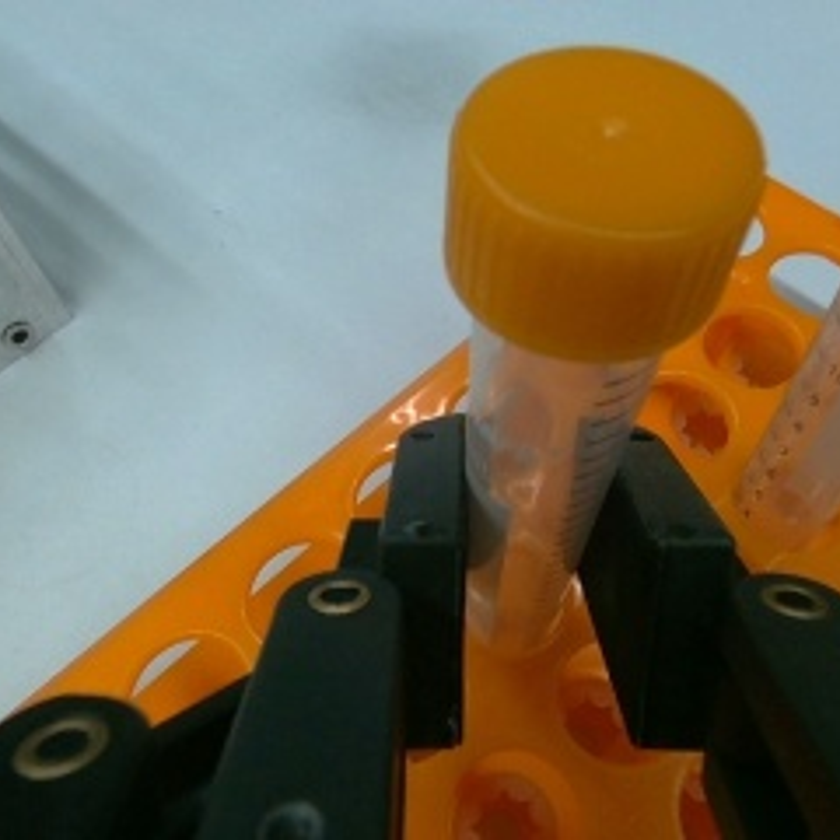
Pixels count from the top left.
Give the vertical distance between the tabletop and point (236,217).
0.0 inches

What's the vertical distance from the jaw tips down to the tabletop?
2.5 inches

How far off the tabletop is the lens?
6.5 inches

